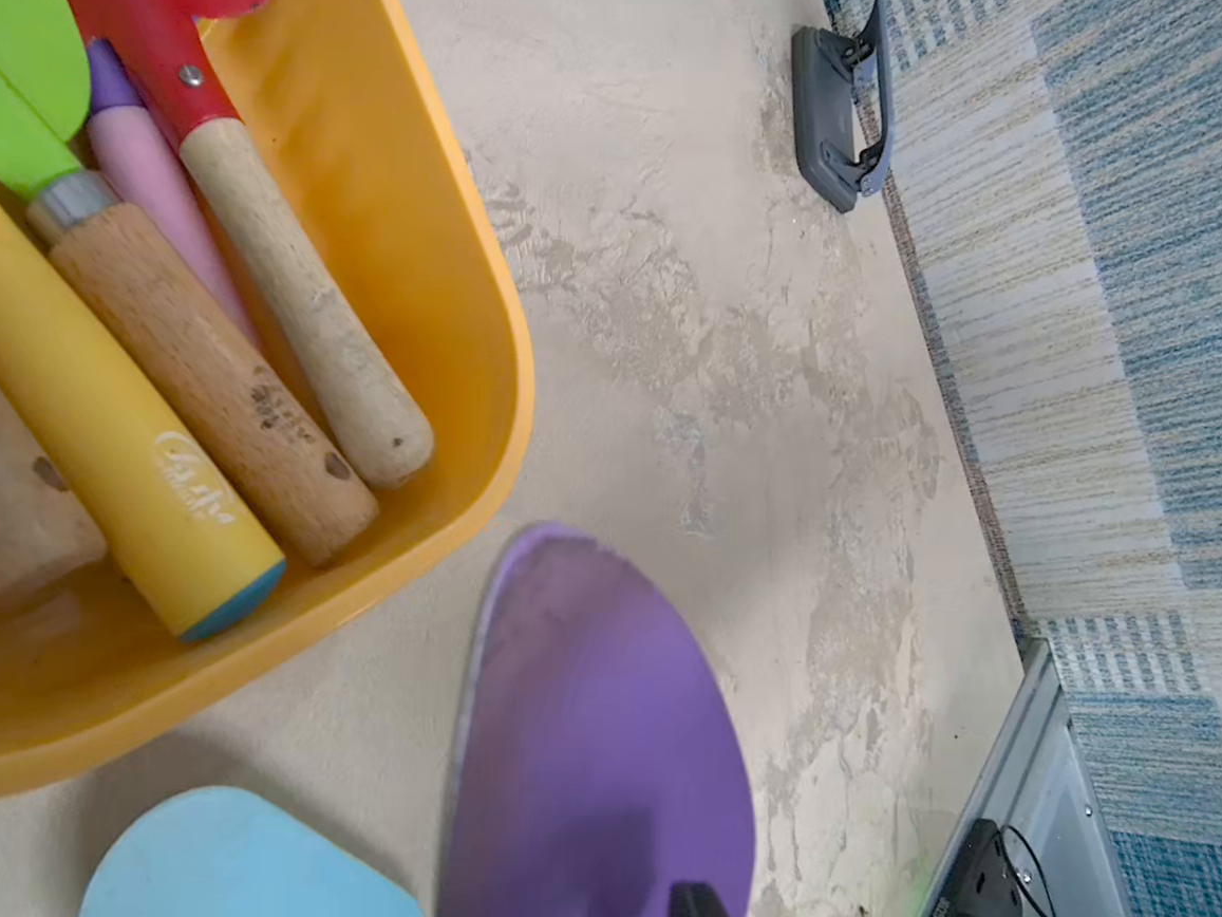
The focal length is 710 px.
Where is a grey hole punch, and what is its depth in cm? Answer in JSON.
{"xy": [827, 58], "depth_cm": 45.3}
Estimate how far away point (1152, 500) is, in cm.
51.9
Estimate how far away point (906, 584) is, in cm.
44.4
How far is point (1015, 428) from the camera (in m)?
0.564
